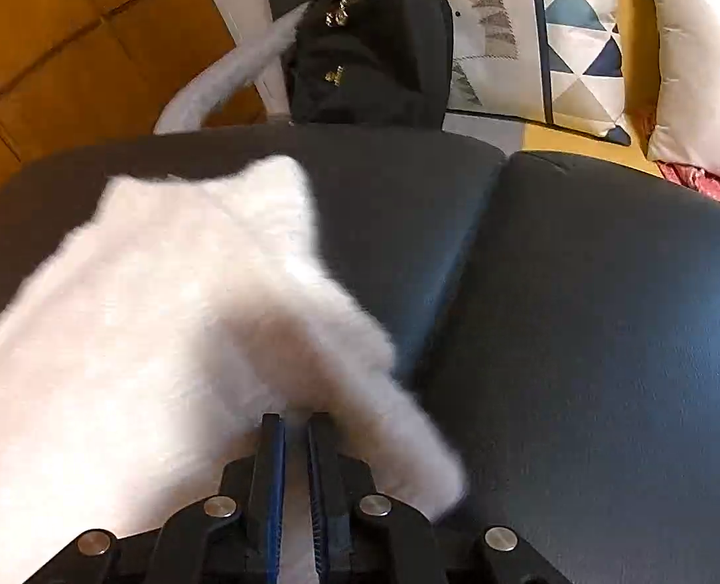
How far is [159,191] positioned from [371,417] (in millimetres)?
174

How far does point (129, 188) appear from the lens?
0.747ft

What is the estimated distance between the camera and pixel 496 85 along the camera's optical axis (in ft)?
1.68

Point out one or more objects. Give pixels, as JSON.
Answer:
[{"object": "white sweater", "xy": [137, 345]}]

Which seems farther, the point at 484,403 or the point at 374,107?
the point at 374,107

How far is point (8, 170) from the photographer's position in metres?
0.61

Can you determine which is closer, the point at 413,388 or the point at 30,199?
the point at 413,388

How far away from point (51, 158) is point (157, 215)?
55.5 cm

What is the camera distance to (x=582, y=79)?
0.44 metres

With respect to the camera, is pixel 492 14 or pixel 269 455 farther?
pixel 492 14

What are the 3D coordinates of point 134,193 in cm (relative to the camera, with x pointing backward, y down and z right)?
(-22.1, -6.5, -13.8)

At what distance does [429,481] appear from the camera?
112 millimetres

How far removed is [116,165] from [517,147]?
0.52 meters

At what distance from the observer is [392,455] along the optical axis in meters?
0.12

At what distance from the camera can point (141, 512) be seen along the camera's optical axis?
11.3 centimetres

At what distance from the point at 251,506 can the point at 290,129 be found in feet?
0.88

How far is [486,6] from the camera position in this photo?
17.33 inches

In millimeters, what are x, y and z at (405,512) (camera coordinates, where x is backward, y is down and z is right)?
(-72, 43, 10)
